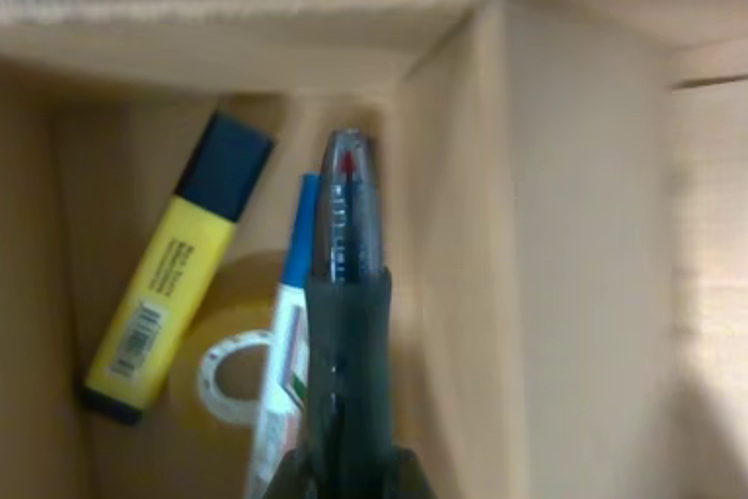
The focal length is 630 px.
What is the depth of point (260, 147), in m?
0.229
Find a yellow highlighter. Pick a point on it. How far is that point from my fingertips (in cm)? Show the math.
Where the fingertips would meet: pixel (353, 479), depth ≈ 9.5 cm
Yellow highlighter: pixel (133, 359), depth ≈ 22.3 cm
Forward = object depth - fingertip depth = 22.3 - 9.5 = 12.8 cm
Right of the fingertips ≈ -7.8 cm
Down from the fingertips ≈ 0.5 cm
Straight-line distance = sqrt(forward^2 + right^2 + down^2) = sqrt(12.8^2 + (-7.8)^2 + 0.5^2) = 15.0 cm
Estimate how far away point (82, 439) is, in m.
0.231
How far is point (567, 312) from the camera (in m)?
0.172
